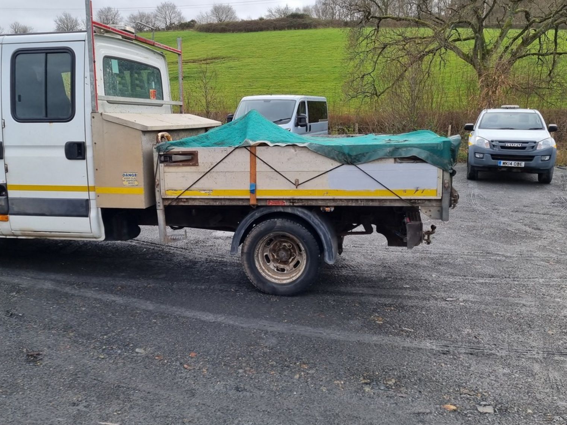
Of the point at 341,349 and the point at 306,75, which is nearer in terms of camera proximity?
the point at 341,349

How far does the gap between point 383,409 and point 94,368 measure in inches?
79.2

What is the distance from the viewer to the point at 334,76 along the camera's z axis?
3499cm

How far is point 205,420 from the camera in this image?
312 cm

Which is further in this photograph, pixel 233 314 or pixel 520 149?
pixel 520 149

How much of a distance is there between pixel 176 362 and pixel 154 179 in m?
2.01

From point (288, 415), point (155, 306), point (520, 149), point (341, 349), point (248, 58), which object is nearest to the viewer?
point (288, 415)

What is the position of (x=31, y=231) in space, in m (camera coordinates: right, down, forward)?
(-2.64, 0.20, 5.35)

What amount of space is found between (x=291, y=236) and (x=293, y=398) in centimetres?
194

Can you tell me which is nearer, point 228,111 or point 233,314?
point 233,314

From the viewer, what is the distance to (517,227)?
330 inches

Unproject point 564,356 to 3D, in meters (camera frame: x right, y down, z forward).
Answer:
(2.09, 1.07, 4.03)

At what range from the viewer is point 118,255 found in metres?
6.68

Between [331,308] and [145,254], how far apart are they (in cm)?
292

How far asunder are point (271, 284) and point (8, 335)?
7.77 ft

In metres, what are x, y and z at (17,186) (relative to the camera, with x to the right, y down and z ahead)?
(-2.75, -0.27, 5.26)

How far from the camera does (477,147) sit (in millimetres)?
12760

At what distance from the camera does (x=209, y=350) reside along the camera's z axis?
400 centimetres

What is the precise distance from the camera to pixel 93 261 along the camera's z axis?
636 cm

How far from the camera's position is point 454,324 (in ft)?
15.1

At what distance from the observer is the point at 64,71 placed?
5.04m

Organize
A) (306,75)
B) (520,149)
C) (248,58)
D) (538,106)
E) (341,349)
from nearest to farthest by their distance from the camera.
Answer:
(341,349)
(520,149)
(538,106)
(306,75)
(248,58)

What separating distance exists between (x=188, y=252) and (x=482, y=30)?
63.5 ft
